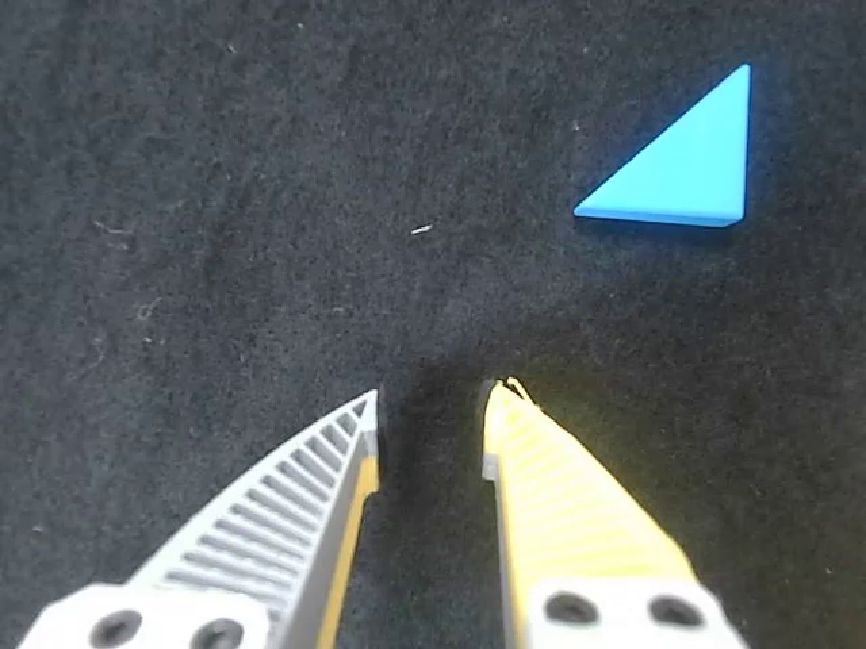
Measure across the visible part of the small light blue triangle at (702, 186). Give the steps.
Actual size ~ 2.4 cm
Endpoints: (658, 135), (734, 223)
Apparent size = sqrt((734 - 658)**2 + (223 - 135)**2) = 116 px
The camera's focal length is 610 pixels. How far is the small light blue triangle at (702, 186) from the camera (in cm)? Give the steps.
Distance = focal length * actual size / apparent size = 610 * 2.4 / 116 = 12.6 cm
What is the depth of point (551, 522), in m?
0.090
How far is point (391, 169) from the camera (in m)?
0.134
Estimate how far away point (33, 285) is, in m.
0.132
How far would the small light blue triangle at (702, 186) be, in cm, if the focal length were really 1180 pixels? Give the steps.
Distance = focal length * actual size / apparent size = 1180 * 2.4 / 116 = 24.4 cm
